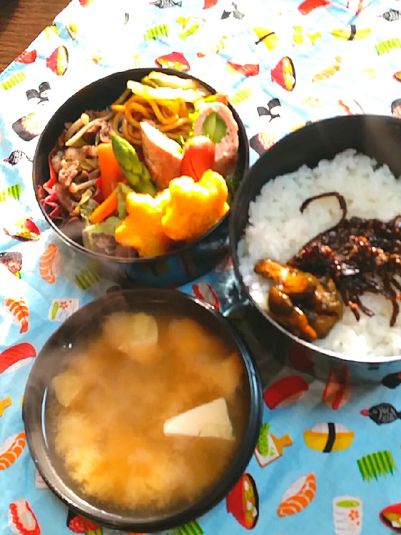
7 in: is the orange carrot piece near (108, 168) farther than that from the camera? yes
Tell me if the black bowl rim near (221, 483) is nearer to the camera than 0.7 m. yes
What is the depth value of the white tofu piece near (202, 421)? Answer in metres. 0.354 m
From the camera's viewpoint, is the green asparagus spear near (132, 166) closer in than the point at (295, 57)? yes
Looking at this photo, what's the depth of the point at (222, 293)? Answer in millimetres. 395 mm
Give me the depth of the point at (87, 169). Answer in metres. 0.414 m
